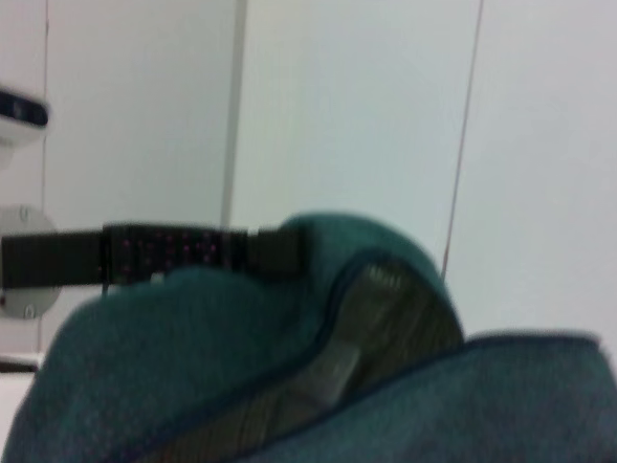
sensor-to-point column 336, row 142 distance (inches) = 33
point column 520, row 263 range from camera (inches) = 21
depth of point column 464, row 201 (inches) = 23
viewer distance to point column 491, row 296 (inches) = 22
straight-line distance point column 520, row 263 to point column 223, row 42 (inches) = 35
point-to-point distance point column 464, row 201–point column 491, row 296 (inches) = 4
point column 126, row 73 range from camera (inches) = 48
